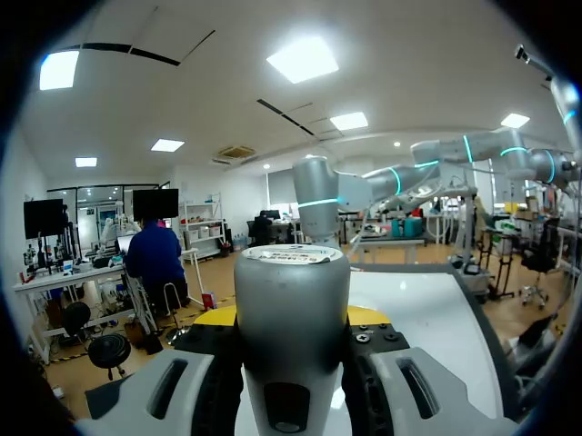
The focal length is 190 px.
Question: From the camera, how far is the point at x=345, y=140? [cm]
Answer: 385.1 centimetres

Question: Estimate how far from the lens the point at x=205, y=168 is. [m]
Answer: 4.770 metres

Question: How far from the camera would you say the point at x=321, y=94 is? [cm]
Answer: 219.8 centimetres

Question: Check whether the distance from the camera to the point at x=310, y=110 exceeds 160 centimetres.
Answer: yes

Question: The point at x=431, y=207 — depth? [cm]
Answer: 419.2 centimetres

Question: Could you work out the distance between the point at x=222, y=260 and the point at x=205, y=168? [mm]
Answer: 2555 millimetres

